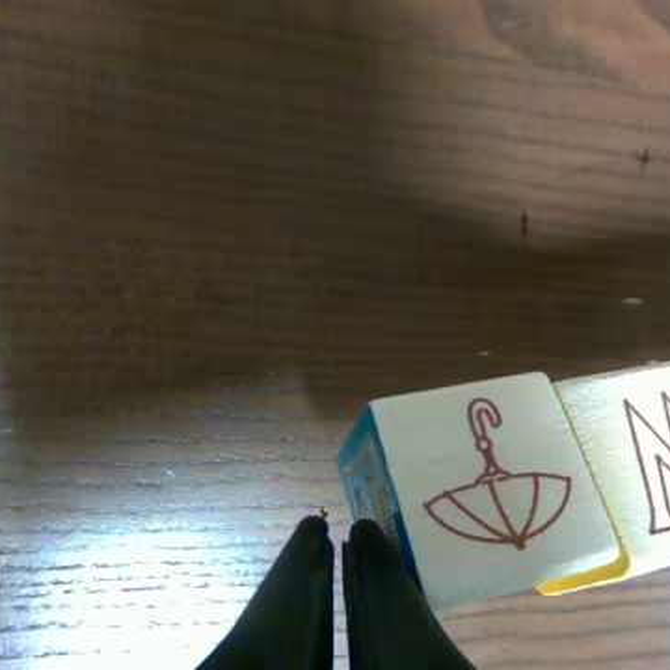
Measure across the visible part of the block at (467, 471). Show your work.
True size ≈ 3.0 cm
Edges: (442, 390), (505, 593)
Apparent size = sqrt((505 - 442)^2 + (593 - 390)^2) = 213 px
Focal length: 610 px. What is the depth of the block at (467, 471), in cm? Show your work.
Depth = focal length * true size / apparent size = 610 * 3.0 / 213 = 8.6 cm
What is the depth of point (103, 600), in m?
0.121
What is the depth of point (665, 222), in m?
0.156
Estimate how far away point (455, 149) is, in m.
0.135
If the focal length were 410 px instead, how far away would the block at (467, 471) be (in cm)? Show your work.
Depth = focal length * true size / apparent size = 410 * 3.0 / 213 = 5.8 cm
